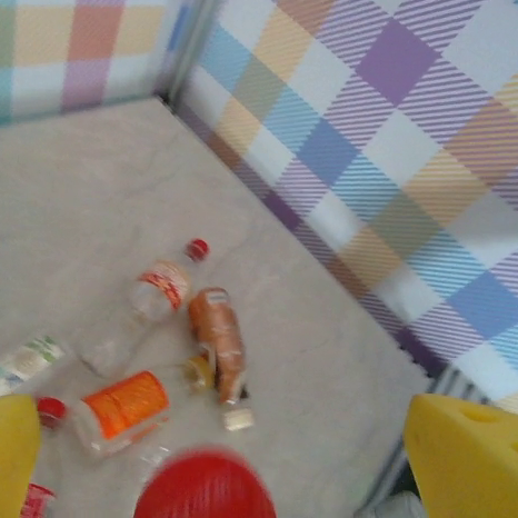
Q1. If an outpainting tool extended the scene outward past the brown-orange bottle seen at (219, 338), away from the white-labelled bottle seen at (13, 368), which border would grow, right or left?
A1. right

Q2. If a radar at the camera scanned the scene, which of the blurred red cap seen at (202, 494) or the red-capped bottle seen at (160, 290) would give the longer echo delay?
A2. the red-capped bottle

Q3. If one sentence says the red-capped bottle seen at (160, 290) is not left of centre and another says the red-capped bottle seen at (160, 290) is not right of centre, which sentence is wrong, the first or the second?
A3. the first

Q4. In a horizontally flipped print of this photo, which half, right or left, should you tell a friend to check for the orange-labelled bottle seen at (125, 405)?
A4. right

Q5. Would cropping away the right half of the photo leave the white-labelled bottle seen at (13, 368) in it?
A5. yes

Q6. After a horizontal flip of this photo, the gripper would be on which side of the orange-labelled bottle seen at (125, 405): left or right?
A6. left

